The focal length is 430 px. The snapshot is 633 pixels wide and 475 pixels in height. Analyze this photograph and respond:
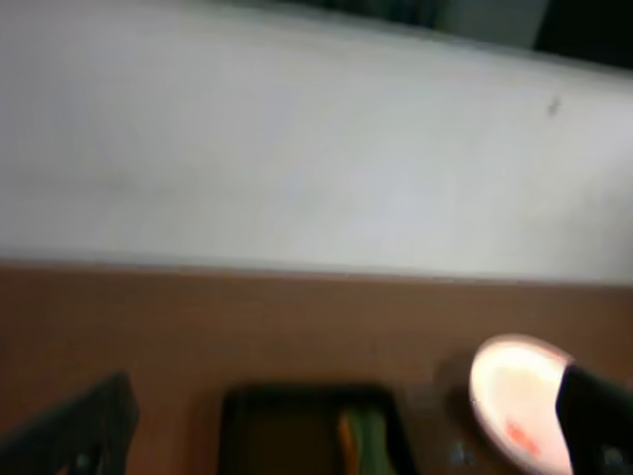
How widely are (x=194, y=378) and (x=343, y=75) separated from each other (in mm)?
441

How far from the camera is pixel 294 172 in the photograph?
0.66 meters

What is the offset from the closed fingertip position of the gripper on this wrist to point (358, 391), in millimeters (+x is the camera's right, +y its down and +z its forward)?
(41, 139, 384)

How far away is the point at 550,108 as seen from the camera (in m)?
0.66

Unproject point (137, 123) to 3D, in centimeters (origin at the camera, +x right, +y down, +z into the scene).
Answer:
(-24.2, -15.5, 60.1)

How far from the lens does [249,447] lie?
0.44 metres

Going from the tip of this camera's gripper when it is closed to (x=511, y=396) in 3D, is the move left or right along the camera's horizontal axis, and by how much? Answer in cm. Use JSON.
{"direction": "right", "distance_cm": 24.7}

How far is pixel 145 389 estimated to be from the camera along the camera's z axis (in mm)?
493

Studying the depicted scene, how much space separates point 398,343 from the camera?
615 millimetres

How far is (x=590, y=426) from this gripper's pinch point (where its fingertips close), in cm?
4.9

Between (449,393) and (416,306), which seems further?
(416,306)

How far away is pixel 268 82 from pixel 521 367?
1.727ft

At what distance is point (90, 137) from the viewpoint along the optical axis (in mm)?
602

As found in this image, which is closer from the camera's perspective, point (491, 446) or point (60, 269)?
point (491, 446)

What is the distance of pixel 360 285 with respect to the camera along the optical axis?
730 millimetres

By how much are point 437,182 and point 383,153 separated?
0.11m

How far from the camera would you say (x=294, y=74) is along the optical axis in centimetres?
59.2

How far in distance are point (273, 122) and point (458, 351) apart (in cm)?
42.9

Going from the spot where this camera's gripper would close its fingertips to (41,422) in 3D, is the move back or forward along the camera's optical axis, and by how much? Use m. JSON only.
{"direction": "back", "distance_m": 0.023}

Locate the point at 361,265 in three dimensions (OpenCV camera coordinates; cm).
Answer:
(8.3, 5.1, 76.3)

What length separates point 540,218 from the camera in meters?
0.76

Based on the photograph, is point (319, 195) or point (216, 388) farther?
point (319, 195)

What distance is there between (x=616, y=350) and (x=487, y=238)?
0.914ft

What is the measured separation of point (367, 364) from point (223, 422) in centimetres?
20.6

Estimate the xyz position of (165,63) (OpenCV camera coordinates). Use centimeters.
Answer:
(-19.4, -22.4, 56.8)
